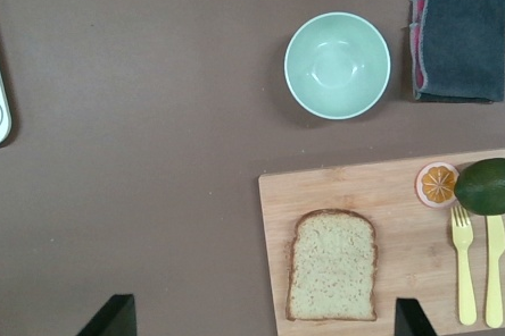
[request] Point to a slice. It may not be in the frame, in which case answer "skip".
[reply] (332, 266)
